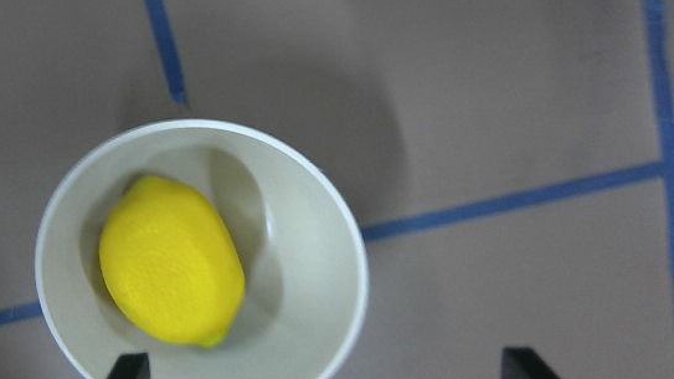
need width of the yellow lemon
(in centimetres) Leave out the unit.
7.6
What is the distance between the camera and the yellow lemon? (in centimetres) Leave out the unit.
27.1
